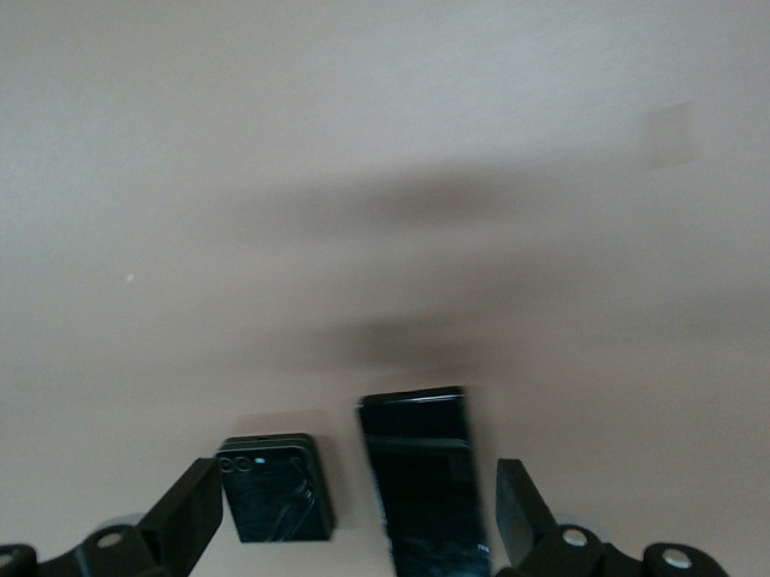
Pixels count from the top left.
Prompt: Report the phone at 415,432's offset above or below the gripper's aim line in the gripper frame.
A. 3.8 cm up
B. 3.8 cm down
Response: B

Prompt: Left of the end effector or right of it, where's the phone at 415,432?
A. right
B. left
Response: A

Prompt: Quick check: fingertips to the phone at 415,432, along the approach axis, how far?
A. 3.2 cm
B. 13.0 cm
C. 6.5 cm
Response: B

